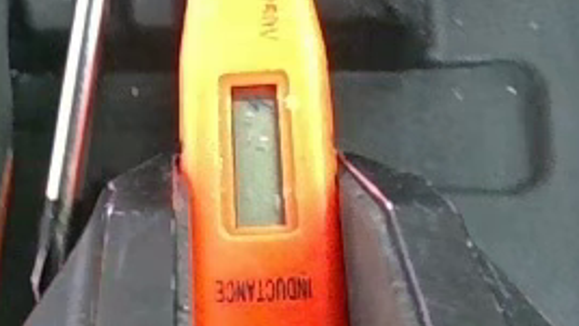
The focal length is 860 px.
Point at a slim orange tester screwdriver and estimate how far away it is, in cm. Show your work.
Position in the image: (273, 270)
Edges: (188, 194), (337, 189)
Apparent size = √((337 - 188)² + (194 - 189)²) = 149 px
Physical size ≈ 1.6 cm
Distance = focal length · physical size / apparent size = 860 · 1.6 / 149 = 9.2 cm
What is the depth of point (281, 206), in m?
0.090
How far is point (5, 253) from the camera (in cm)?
12.2
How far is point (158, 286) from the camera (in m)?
0.070
